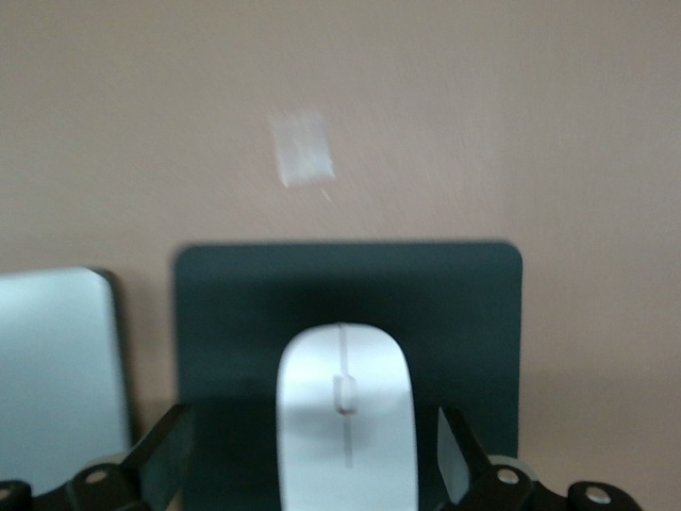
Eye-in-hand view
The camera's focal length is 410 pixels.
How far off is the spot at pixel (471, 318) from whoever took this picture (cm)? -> Depth: 19.8 centimetres.
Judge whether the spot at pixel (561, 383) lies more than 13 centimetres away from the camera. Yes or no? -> Yes
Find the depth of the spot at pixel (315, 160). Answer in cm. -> 19.3 centimetres.
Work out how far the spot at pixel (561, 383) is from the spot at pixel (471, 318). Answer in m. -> I get 0.056 metres.
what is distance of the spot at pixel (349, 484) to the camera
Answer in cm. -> Approximately 18.1 centimetres.
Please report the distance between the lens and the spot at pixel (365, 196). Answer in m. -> Its depth is about 0.194 metres.
